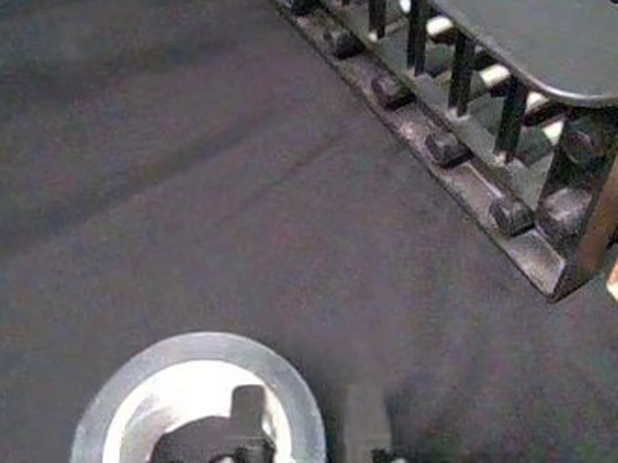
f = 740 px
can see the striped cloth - nope
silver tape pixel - (x=124, y=448)
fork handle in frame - nope
